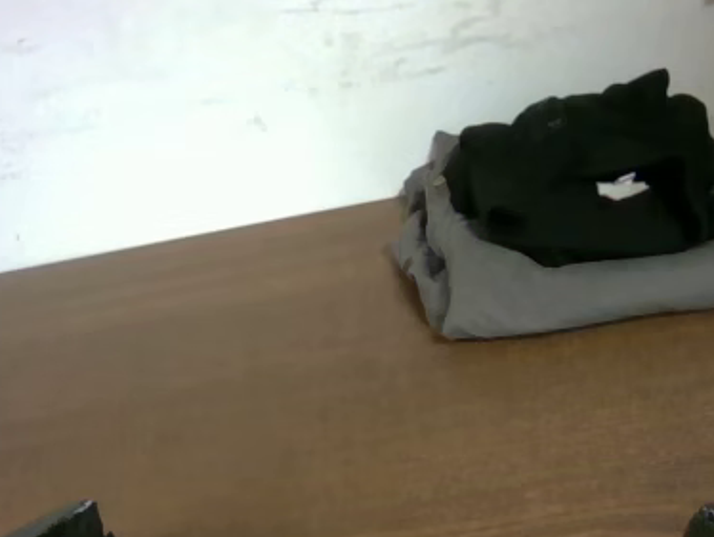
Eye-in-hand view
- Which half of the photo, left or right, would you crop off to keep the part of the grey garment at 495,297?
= left
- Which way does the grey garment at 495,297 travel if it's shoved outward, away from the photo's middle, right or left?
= right
